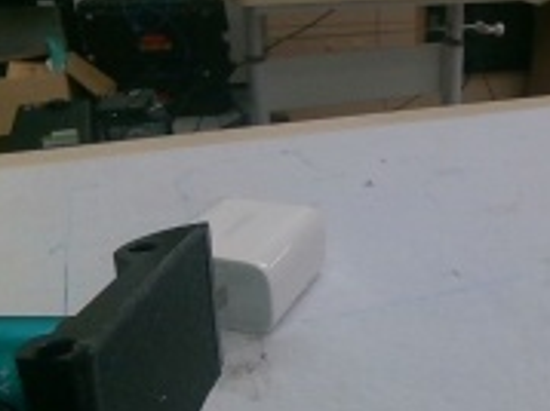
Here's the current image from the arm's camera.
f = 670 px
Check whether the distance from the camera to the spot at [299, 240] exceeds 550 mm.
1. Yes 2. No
2
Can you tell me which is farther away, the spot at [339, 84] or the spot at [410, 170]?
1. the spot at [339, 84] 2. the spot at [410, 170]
1
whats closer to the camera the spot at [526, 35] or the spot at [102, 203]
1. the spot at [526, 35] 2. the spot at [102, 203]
2
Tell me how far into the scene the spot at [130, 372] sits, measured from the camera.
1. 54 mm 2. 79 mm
2
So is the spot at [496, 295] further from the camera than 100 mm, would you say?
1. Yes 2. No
1
